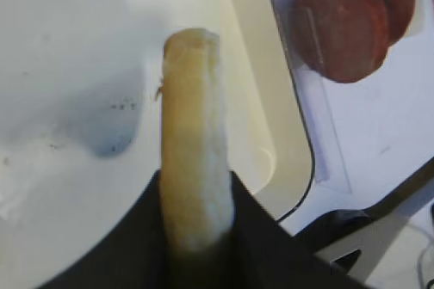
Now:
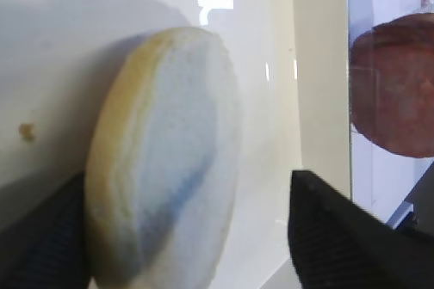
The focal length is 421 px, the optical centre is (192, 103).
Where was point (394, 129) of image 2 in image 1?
[332, 59]
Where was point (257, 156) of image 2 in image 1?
hidden
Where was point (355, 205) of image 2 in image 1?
on the gripper
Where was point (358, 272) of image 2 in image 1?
on the gripper
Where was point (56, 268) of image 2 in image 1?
on the gripper
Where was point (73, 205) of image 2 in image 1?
on the gripper
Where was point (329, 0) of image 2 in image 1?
out of view
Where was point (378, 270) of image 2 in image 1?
on the gripper
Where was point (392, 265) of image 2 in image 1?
on the gripper
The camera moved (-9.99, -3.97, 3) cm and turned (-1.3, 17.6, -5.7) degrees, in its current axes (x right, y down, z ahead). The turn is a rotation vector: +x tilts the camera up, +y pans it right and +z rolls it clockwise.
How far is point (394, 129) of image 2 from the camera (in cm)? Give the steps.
Same point in image 1: (332, 59)
Lens distortion: small
With the camera's turn undone = (332, 59) rotated by (1.3, -17.6, 5.7) degrees = (202, 59)
Shift in x = 202 - 394 = -192 px
Pixels from centre = 202 - 192 = 10 px
Depth = (focal length * move right - pixels from centre * move ahead) / shift = (421 * (-9.99) - 10 * 3) / (-192) = (-4205.79 - 30) / (-192) = -4235.79 / (-192) = 22.1 cm
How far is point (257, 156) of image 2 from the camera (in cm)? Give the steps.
Same point in image 1: hidden, so can't triangulate
Estimated depth ~ 20.4 cm
